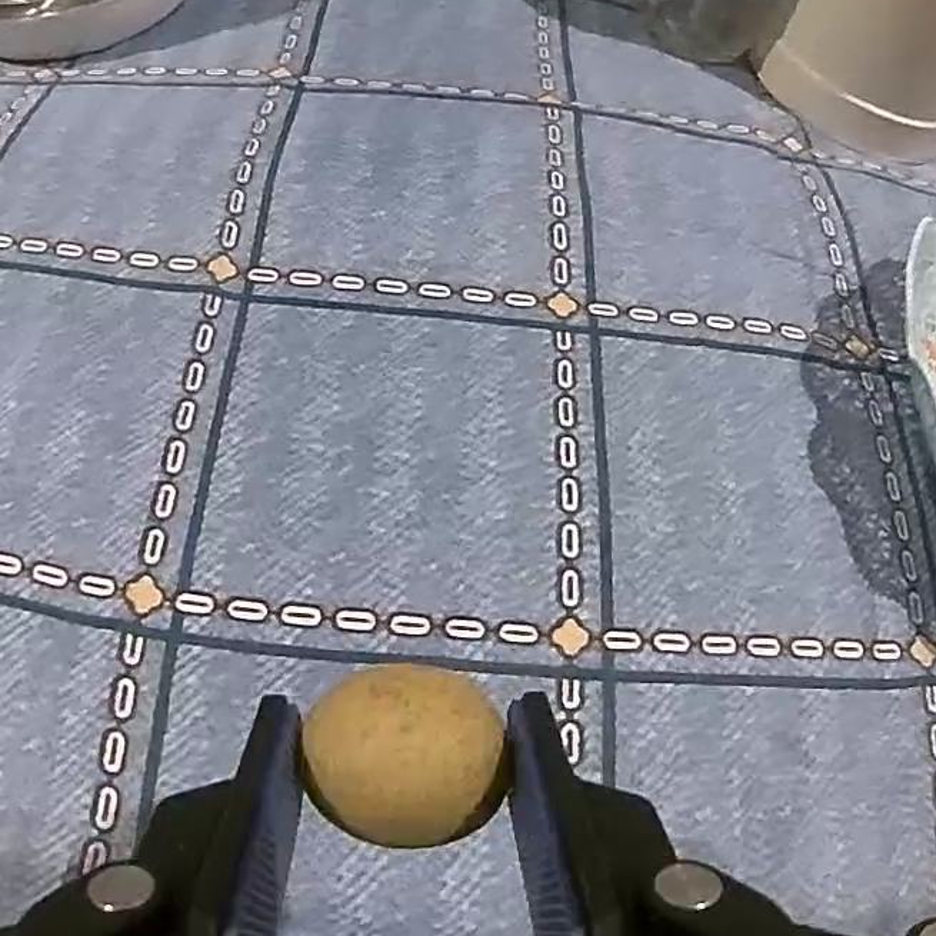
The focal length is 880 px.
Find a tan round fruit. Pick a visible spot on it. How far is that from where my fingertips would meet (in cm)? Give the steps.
Where the fingertips would meet: at (402, 723), depth ≈ 13.1 cm
Tan round fruit: at (399, 749), depth ≈ 11.2 cm
Forward = object depth - fingertip depth = 11.2 - 13.1 = -1.9 cm
Right of the fingertips ≈ 0.0 cm
Down from the fingertips ≈ -0.1 cm
Straight-line distance = √(forward² + right² + down²) = √((-1.9)² + 0.0² + (-0.1)²) = 1.9 cm
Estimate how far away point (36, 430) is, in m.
0.28
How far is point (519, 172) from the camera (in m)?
0.35
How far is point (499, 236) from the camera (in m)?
0.33
